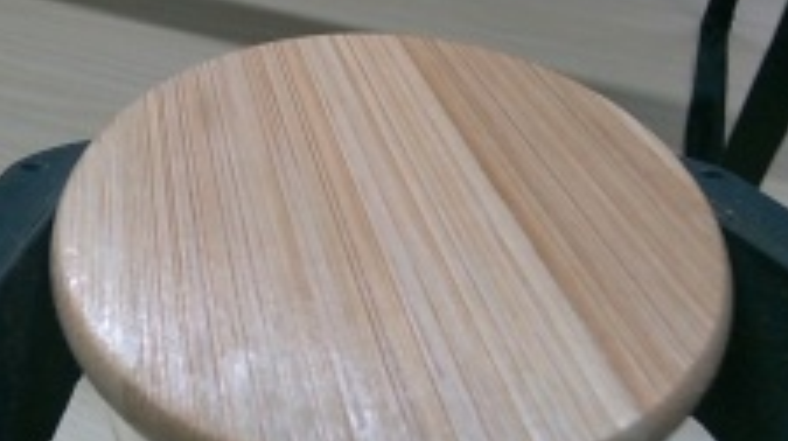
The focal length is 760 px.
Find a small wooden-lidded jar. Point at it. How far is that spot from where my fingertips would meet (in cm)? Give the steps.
Where the fingertips would meet: at (349, 183), depth ≈ 11.2 cm
Small wooden-lidded jar: at (390, 264), depth ≈ 6.1 cm
Ahead = object depth − fingertip depth = 6.1 − 11.2 = -5.1 cm
Right of the fingertips ≈ -0.1 cm
Down from the fingertips ≈ 0.3 cm
Total distance = √(ahead² + right² + down²) = √((-5.1)² + (-0.1)² + 0.3²) = 5.1 cm
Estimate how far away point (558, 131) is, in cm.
7.5
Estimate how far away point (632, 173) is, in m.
0.070
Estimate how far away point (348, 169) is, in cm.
7.0
